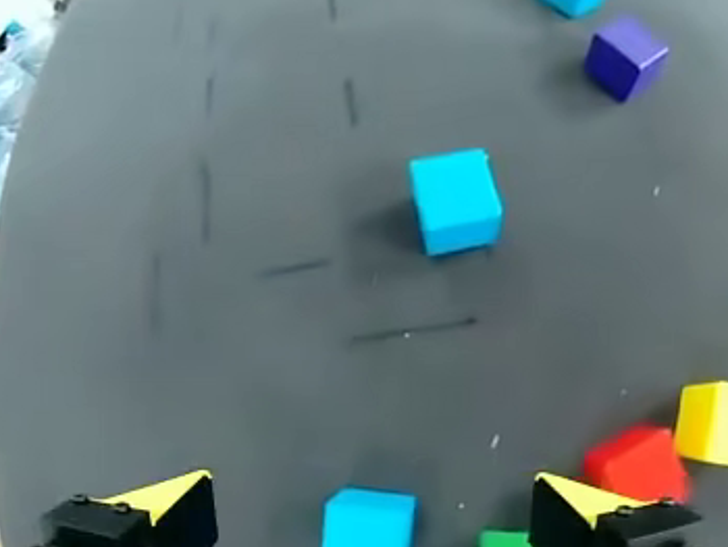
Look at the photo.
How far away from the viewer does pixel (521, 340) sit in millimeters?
It's 168 mm away.
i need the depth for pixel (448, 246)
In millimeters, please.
It's roughly 176 mm from the lens.
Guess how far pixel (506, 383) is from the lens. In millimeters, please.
It's about 164 mm away.
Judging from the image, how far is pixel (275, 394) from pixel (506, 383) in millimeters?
Looks like 97 mm.
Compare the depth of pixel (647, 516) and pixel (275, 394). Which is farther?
Pixel (275, 394) is further.
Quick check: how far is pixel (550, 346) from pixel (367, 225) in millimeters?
They're about 95 mm apart.
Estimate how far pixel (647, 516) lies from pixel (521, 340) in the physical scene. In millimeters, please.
Straight line: 107 mm.
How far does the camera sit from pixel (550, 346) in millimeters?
Close to 165 mm.
